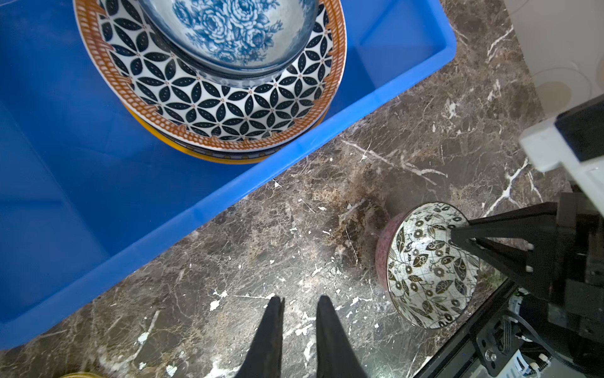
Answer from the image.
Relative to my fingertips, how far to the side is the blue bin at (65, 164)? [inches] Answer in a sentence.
Centering the tool tip on the blue bin at (65, 164) calls for a sideways translation of 7.7 inches left.
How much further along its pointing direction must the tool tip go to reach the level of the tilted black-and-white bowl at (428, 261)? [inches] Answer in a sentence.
The forward offset of the tilted black-and-white bowl at (428, 261) from the gripper's fingertips along the gripper's pointing direction is 5.1 inches.
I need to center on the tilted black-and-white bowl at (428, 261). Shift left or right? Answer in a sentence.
With respect to the fingers, the tilted black-and-white bowl at (428, 261) is located on the right.
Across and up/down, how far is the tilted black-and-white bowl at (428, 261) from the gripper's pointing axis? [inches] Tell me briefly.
You'd move 6.2 inches right and 3.9 inches down.
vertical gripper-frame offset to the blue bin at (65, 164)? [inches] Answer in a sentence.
Relative to where the jaws point in the wrist view, the blue bin at (65, 164) is 1.0 inches up.
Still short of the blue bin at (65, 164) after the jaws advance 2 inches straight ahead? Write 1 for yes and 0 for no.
1
